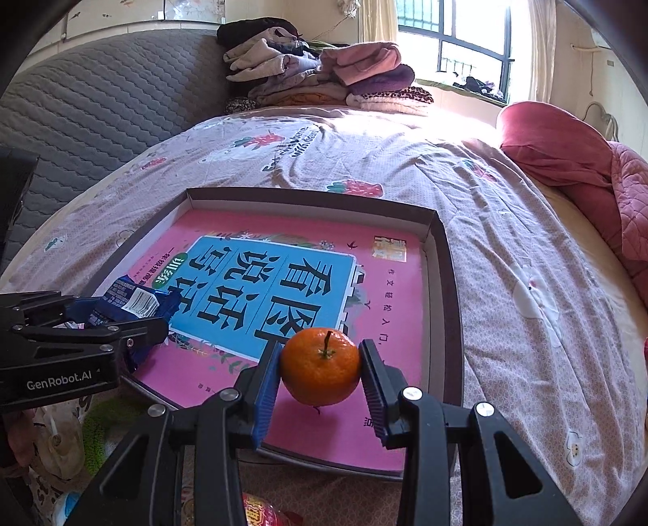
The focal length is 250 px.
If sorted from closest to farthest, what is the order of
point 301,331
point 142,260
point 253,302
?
point 301,331 → point 253,302 → point 142,260

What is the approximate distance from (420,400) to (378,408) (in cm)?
1.5

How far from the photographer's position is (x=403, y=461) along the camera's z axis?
9.8 cm

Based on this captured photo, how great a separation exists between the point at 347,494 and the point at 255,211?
26.7cm

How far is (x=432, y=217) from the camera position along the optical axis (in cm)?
21.6

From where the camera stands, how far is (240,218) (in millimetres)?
259

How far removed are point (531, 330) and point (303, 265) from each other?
0.201m

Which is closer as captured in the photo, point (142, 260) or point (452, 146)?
point (142, 260)

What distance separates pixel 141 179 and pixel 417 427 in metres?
0.567

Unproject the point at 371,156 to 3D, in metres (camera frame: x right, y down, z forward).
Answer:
(0.083, -0.212, 0.371)

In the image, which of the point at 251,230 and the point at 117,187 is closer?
the point at 251,230

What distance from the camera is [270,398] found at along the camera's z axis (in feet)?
0.287

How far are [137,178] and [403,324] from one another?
21.86 inches

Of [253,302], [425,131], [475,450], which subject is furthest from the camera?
[425,131]

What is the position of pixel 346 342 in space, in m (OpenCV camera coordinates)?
(0.011, 0.026, 0.107)

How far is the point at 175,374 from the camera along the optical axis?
135mm

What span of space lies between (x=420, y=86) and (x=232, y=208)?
1105mm

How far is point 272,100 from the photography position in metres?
0.913

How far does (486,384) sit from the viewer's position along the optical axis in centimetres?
12.7

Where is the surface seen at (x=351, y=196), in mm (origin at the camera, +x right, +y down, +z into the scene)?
(29, -85, 233)

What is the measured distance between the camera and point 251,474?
0.321 ft

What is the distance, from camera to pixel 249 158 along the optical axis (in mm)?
383

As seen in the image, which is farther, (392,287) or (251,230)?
(251,230)
